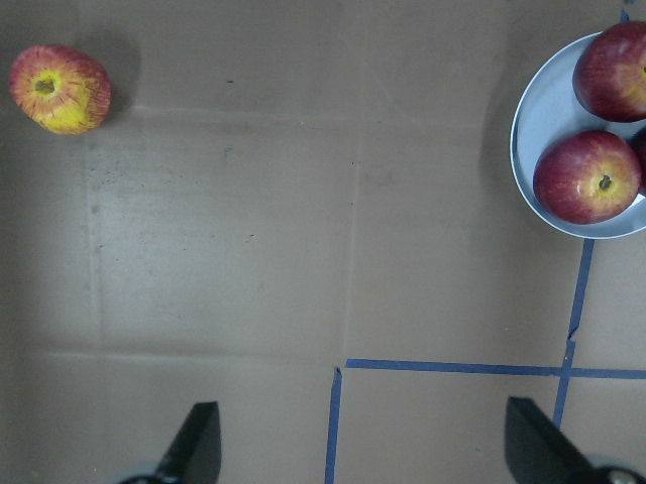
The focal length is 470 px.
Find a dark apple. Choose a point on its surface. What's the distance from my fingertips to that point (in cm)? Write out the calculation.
Where the fingertips would meet: at (360, 414), depth ≈ 16.0 cm
Dark apple: at (588, 171), depth ≈ 37.4 cm
Ahead = object depth − fingertip depth = 37.4 − 16.0 = 21.4 cm
Right of the fingertips ≈ 19.8 cm
Down from the fingertips ≈ -11.4 cm
Straight-line distance = √(ahead² + right² + down²) = √(21.4² + 19.8² + (-11.4)²) = 31.3 cm
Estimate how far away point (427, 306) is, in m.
0.466
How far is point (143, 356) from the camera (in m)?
0.471
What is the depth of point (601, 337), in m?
0.477
